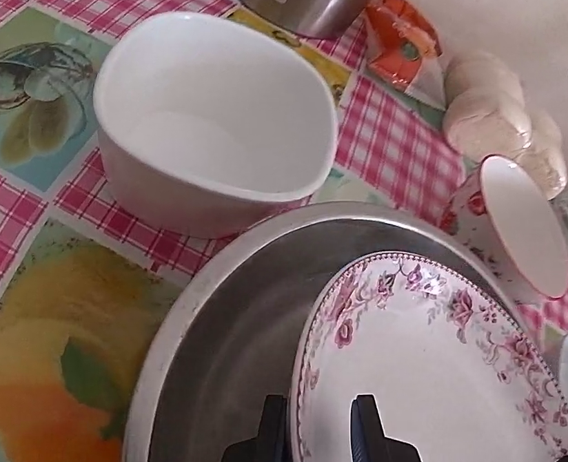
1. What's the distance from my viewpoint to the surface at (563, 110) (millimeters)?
Its depth is about 464 mm.
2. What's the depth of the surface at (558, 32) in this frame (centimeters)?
Approximately 39.2 cm.
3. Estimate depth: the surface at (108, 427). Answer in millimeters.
Approximately 148 mm.
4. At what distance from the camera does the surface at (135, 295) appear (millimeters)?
Roughly 181 mm from the viewpoint.
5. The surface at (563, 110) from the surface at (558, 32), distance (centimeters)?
It's about 11.7 cm.
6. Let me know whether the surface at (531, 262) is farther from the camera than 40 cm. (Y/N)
N
